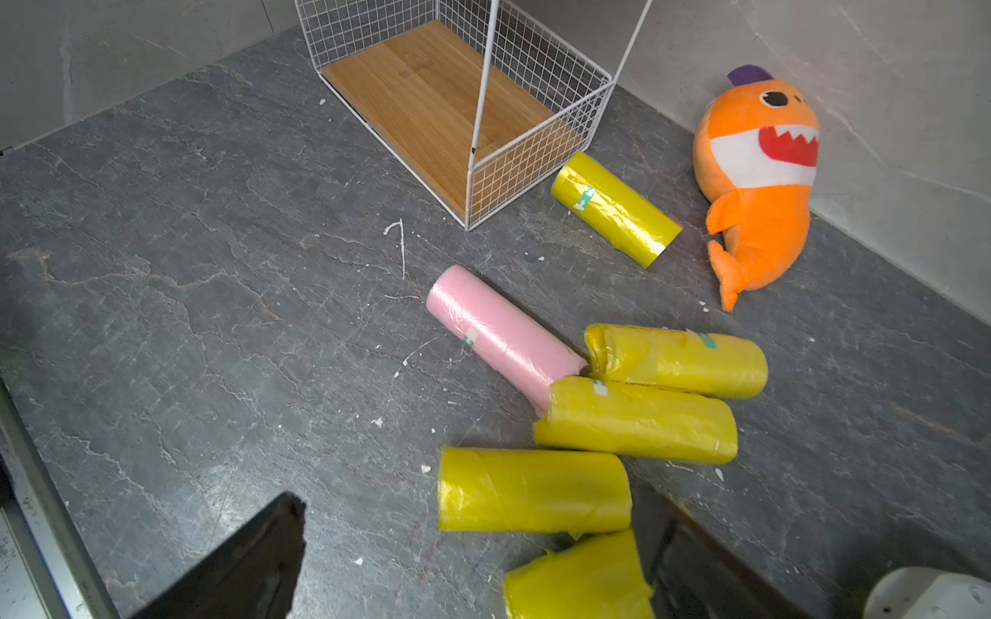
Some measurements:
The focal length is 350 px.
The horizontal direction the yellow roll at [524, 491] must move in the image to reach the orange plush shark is right.
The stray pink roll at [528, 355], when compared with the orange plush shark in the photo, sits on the left.
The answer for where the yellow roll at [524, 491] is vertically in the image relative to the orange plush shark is down.
